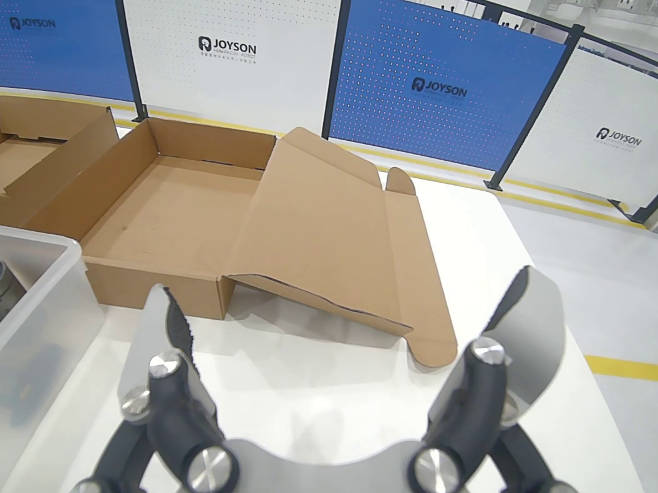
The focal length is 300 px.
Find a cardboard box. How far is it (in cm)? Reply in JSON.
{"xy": [178, 207], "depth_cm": 42.6}
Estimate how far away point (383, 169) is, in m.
2.258
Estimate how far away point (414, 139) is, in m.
2.297
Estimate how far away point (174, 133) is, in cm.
48.6
